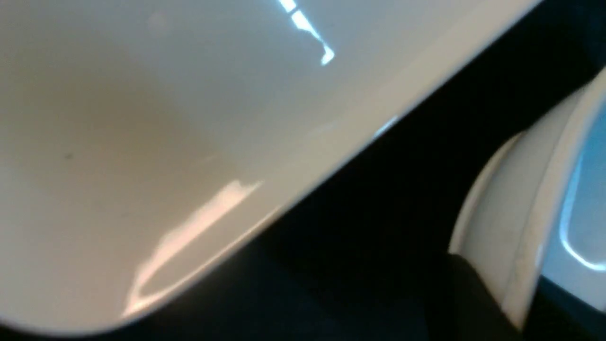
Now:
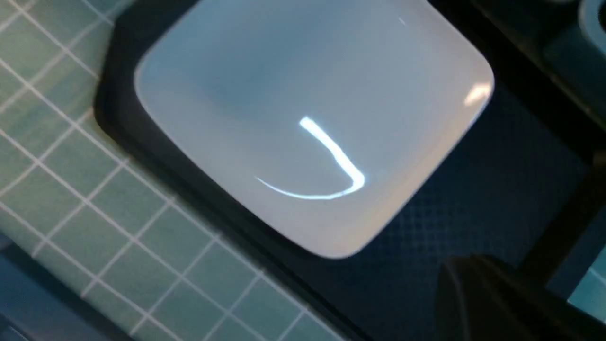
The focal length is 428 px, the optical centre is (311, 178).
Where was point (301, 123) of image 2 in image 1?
out of view
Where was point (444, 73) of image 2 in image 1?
out of view
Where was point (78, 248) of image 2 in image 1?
out of view
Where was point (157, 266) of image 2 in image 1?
out of view
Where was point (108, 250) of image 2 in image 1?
out of view
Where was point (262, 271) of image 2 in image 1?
out of view
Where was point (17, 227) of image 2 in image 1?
out of view
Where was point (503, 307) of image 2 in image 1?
on the gripper
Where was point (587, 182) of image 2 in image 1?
out of view
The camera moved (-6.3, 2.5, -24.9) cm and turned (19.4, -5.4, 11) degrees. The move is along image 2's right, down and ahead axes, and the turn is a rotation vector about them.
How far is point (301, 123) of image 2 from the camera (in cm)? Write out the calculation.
Same point in image 1: out of view, so can't triangulate
Depth by eye ≈ 36.5 cm
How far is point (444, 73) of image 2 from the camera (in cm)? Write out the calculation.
Same point in image 1: out of view, so can't triangulate
Depth by eye ≈ 38.4 cm
